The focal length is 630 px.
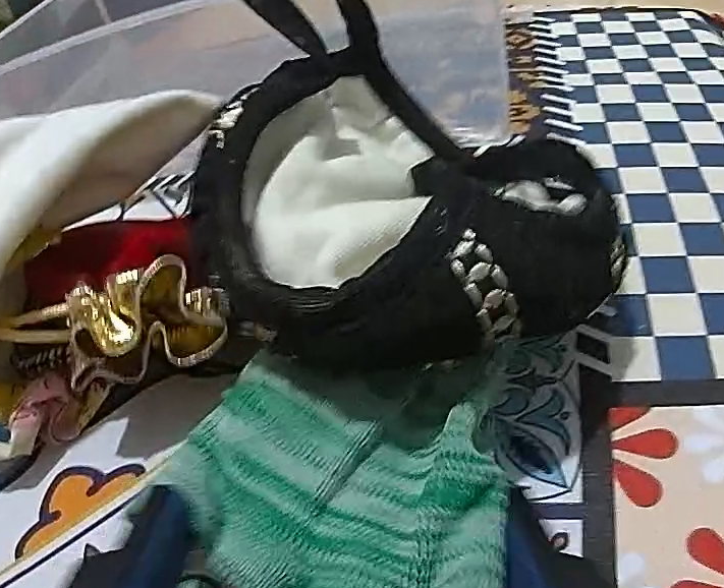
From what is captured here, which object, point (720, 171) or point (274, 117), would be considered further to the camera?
point (720, 171)

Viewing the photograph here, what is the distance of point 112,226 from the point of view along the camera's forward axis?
167mm

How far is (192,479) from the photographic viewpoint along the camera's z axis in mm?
121

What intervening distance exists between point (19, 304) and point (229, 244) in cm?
7.2

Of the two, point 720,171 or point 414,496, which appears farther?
point 720,171

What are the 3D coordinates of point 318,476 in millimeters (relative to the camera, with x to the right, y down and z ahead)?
(-8, 35, 116)

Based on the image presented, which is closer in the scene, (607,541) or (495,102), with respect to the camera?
(607,541)

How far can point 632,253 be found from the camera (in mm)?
173

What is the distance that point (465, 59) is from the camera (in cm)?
19.7

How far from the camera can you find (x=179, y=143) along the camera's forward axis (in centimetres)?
17.5

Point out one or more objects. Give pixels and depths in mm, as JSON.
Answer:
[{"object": "black woven bag", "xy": [424, 244], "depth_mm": 116}, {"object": "gold-trimmed pouch", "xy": [138, 316], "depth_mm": 145}, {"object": "green knitted cloth", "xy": [351, 498], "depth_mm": 113}]

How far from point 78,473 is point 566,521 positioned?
0.13m

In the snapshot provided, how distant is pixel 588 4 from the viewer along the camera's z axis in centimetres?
58.9

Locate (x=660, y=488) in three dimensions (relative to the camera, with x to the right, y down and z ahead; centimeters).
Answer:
(6.6, 4.1, 12.3)

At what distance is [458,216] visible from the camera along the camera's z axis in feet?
0.38

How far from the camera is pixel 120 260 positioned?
0.512 feet

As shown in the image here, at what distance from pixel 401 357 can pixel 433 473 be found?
2.3 centimetres
